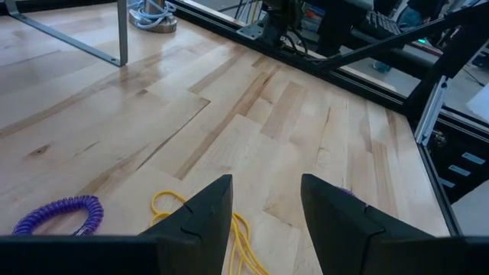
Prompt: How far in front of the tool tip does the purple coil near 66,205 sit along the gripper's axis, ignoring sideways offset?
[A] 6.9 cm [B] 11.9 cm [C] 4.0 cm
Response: A

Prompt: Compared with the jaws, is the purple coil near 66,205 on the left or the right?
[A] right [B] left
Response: B

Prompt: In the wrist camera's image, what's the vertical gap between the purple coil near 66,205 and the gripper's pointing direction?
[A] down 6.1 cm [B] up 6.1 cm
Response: A

